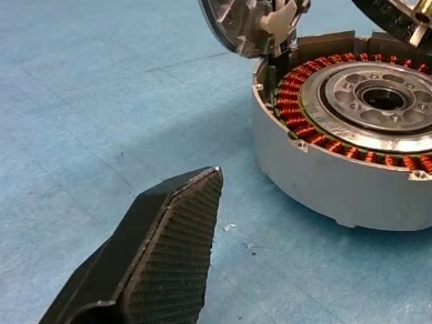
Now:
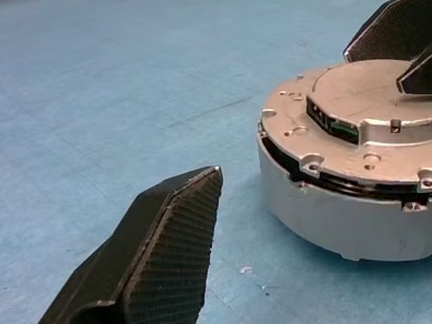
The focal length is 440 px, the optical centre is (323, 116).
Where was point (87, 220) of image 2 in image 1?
[54, 162]
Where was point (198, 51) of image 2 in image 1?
out of view
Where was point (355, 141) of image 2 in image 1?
moved
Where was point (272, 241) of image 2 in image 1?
[259, 199]
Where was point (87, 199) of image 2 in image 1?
[54, 139]
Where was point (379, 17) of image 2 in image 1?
moved
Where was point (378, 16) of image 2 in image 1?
moved
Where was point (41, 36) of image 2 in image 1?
out of view
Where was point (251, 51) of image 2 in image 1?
hidden
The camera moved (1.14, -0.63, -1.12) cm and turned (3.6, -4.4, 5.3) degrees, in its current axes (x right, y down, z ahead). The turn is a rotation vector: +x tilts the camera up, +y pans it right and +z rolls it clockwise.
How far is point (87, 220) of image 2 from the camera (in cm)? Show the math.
Match in image 1: (54, 162)
Lens distortion: small
Without the rotation = (54, 162) rotated by (-3.6, 4.4, -5.3) degrees = (102, 210)
Disparity in x = 102 - 87 = 15 px
Pixels from centre = 102 - 323 = -221 px
Depth = (focal length * move right - pixels from centre * move ahead) / disparity = (440 * 1.14 - (-221) * (-1.12)) / 15 = (501.6 - 247.52) / 15 = 254.08 / 15 = 16.9 cm
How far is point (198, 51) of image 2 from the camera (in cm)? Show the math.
Match in image 1: out of view, so can't triangulate
Estimated depth ~ 31.2 cm
